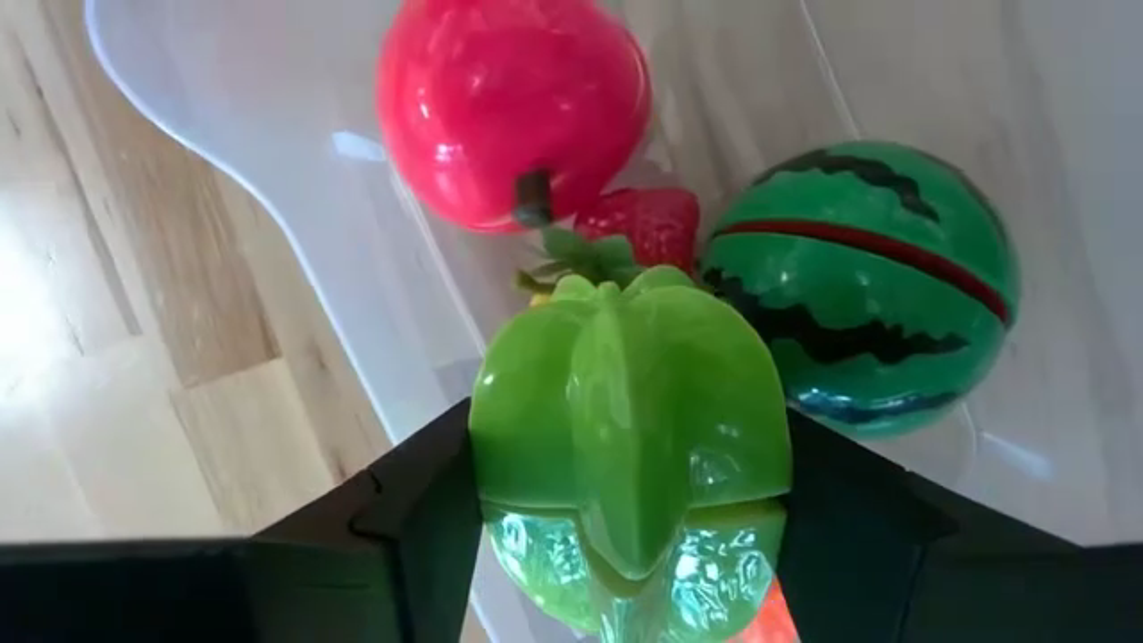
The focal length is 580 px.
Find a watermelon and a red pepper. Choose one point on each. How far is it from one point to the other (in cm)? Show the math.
Watermelon: pixel (861, 284), depth ≈ 11.2 cm
Red pepper: pixel (509, 106), depth ≈ 11.6 cm
Difference in the image plane ≈ 7.8 cm
Depth difference = 11.6 - 11.2 = 0.4 cm
Total distance = √(difference in the image plane² + depth difference²) = √(7.8² + 0.4²) = 7.8 cm
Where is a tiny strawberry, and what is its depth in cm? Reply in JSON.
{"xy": [642, 225], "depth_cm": 13.4}
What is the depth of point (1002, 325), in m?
0.12
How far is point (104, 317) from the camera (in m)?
0.19
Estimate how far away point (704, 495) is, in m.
0.08
